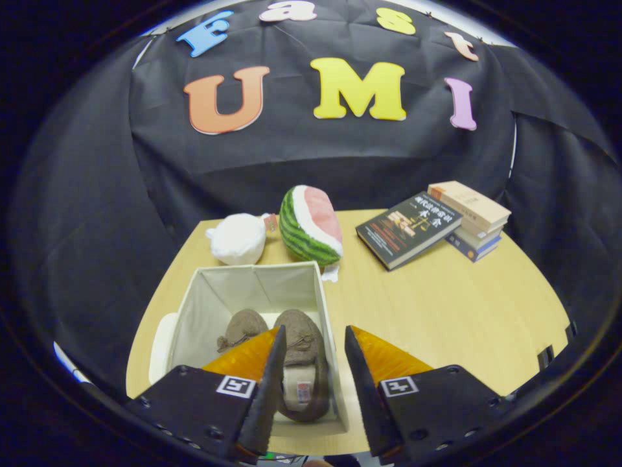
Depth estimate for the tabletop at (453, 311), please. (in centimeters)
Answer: 33.1 cm.
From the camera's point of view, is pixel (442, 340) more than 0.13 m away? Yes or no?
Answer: Yes.
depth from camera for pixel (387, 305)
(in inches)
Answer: 15.1 in.
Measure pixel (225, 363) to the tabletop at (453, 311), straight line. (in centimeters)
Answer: 43.8 cm.
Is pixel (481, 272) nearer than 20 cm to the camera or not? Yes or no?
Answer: No.
